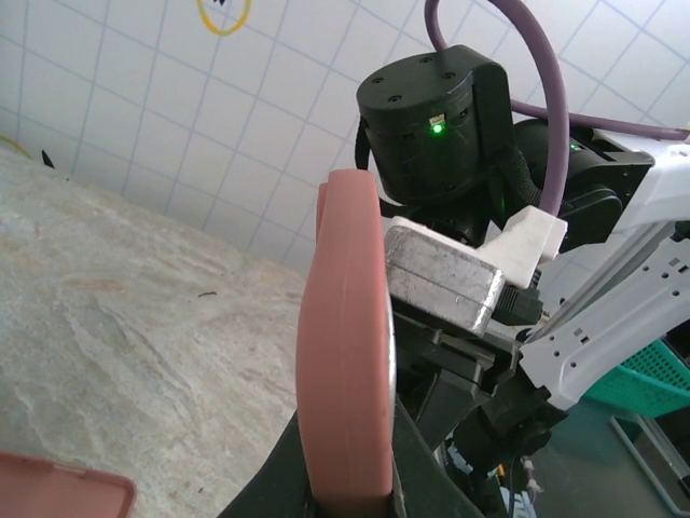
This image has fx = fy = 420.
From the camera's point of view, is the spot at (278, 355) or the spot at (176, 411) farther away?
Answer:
The spot at (278, 355) is farther.
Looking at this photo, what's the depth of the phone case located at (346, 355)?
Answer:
Approximately 2.1 inches.
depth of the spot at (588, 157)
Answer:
Depth: 9.5 inches.
